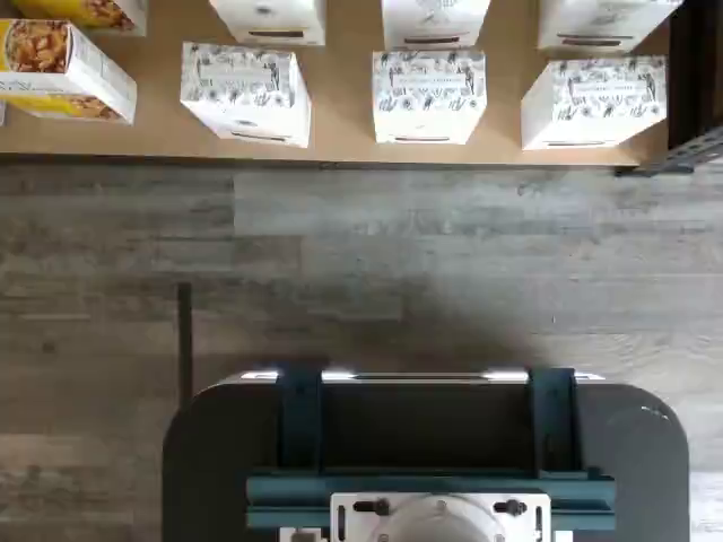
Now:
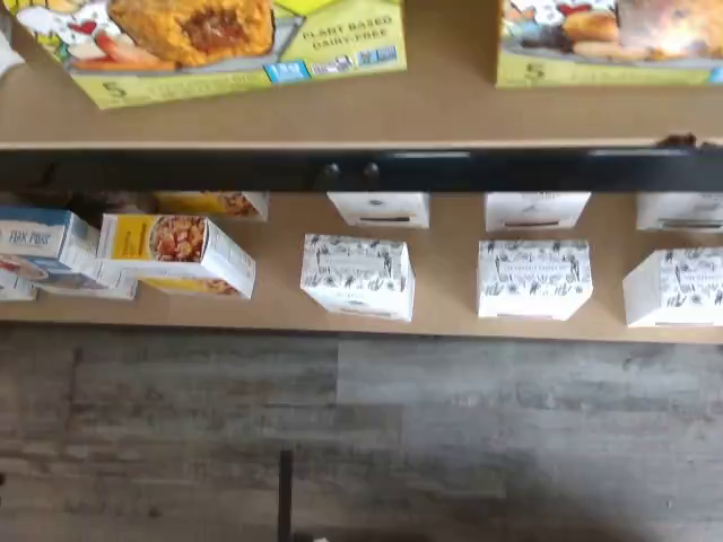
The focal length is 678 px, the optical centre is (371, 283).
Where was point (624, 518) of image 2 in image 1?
[511, 334]
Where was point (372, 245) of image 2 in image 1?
[257, 55]
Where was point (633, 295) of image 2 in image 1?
[528, 115]
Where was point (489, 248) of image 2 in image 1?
[383, 60]
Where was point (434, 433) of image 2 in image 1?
[334, 261]
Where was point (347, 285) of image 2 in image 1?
[232, 99]
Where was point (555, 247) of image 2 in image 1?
[451, 58]
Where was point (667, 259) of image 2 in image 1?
[560, 70]
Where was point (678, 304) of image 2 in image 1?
[568, 117]
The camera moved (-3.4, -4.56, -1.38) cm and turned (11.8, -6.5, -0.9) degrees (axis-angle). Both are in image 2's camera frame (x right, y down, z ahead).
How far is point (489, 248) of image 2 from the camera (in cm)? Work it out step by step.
Same point in image 1: (383, 60)
Lens distortion: small
With the camera's turn undone = (383, 60) rotated by (-11.8, 6.5, 0.9) degrees = (461, 207)
Disparity in y = 207 - 248 = -41 px
Pixels from centre = 207 - 283 = -76 px
Depth = (focal length × move down - pixels from centre × move ahead) / disparity = (678 × (-4.56) - (-76) × (-1.38)) / (-41) = (-3091.68 - 104.88) / (-41) = -3196.56 / (-41) = 78.0 cm
